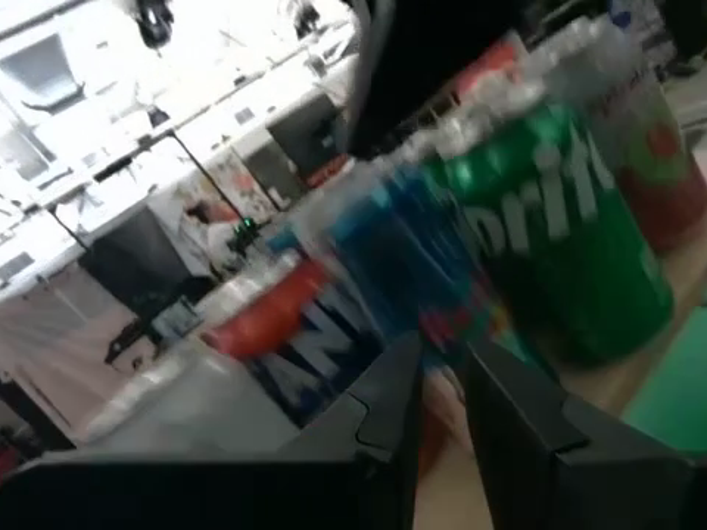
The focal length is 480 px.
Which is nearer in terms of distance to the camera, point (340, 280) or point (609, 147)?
point (340, 280)

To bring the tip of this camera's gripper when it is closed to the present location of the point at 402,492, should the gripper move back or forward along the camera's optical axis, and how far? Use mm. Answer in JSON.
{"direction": "back", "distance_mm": 47}

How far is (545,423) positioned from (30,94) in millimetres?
4420

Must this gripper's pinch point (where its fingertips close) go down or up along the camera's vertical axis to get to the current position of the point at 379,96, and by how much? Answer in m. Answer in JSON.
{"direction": "up", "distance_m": 0.082}

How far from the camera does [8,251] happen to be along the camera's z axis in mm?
3906

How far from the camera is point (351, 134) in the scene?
185mm

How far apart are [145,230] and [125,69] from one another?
1295 millimetres

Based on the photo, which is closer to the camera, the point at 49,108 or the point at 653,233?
the point at 653,233

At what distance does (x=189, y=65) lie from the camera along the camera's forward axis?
4.173 metres

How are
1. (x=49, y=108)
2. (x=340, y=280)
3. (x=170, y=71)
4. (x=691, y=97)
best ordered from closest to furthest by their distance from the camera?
(x=340, y=280) < (x=691, y=97) < (x=49, y=108) < (x=170, y=71)

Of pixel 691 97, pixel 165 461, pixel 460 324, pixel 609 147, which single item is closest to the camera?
pixel 165 461

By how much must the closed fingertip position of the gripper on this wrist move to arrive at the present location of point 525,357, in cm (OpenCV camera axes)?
(4.7, 1.6, 7.4)

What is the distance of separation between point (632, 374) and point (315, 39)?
497.5cm

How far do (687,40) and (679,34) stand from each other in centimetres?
7.4

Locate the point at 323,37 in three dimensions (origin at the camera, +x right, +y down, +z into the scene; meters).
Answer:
(-0.282, -2.197, 4.651)

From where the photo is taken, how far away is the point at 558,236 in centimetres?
18.8

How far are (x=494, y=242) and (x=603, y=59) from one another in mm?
109

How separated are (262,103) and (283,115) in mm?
1359

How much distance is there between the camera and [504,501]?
0.246ft

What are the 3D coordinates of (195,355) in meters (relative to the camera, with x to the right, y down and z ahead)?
(-0.059, 0.034, 0.186)

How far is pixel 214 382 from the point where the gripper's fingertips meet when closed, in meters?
0.103

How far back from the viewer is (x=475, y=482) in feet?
0.681

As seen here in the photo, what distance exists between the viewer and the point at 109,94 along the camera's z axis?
3931 millimetres

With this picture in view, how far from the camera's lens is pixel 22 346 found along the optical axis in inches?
159.43

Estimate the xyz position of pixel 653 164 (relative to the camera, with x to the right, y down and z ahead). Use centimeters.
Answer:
(15.4, -5.2, 23.1)

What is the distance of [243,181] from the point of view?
4142mm

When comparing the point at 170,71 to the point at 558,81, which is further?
the point at 170,71
